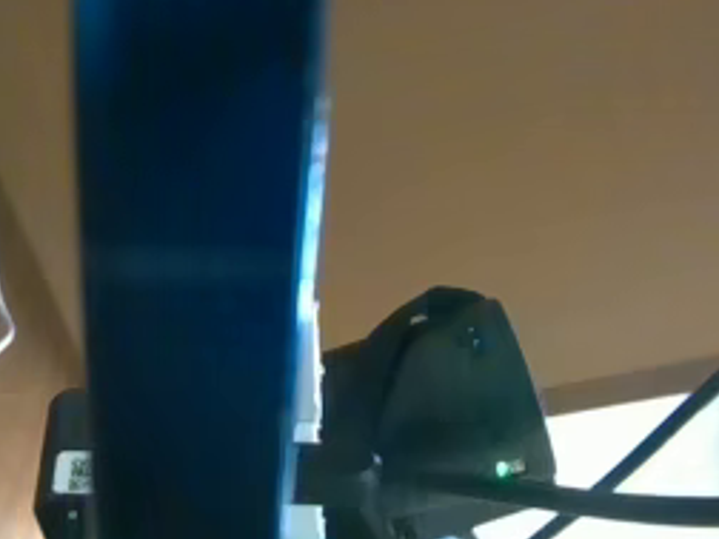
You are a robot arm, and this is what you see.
In camera coordinates, point [640, 141] has a depth of 92.3 cm.
In camera coordinates, point [380, 286] has a depth of 95.2 cm.
In camera coordinates, point [369, 129] has a depth of 88.6 cm.
In camera coordinates, point [349, 514] has a depth of 27.0 cm.
In camera coordinates, point [717, 471] has a depth of 306.6 cm.
